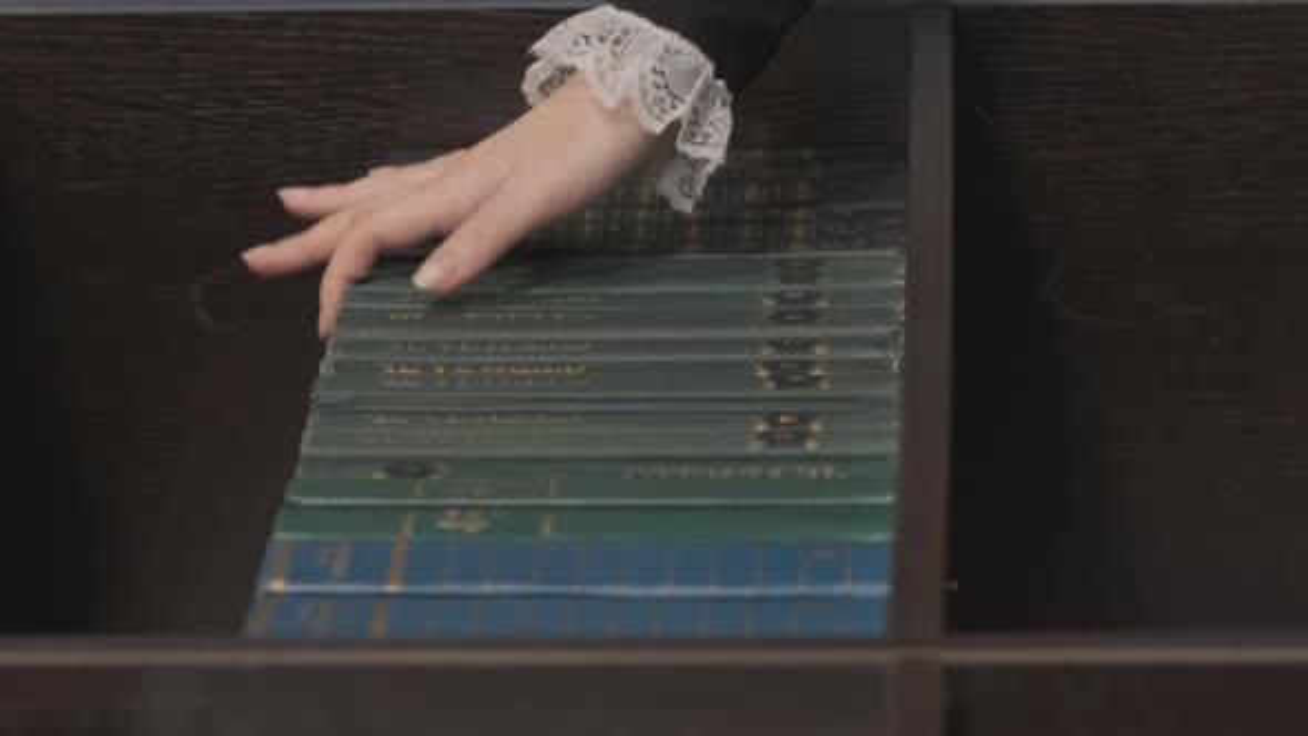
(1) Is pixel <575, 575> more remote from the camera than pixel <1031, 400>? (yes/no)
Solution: No
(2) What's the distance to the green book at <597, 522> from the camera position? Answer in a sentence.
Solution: Seen from the camera, the green book at <597, 522> lies at a depth of 1.26m.
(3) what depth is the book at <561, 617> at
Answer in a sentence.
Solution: The scene depth at the book at <561, 617> is 1.22m.
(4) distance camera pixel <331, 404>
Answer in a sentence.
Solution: Pixel <331, 404> appears at a camera distance of 1.36m.
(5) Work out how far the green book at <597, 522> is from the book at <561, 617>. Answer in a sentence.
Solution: A straight line from the green book at <597, 522> to the book at <561, 617> would be 0.06m long.
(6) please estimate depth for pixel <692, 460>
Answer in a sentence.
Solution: From where the picture was taken, pixel <692, 460> is about 1.30m away.
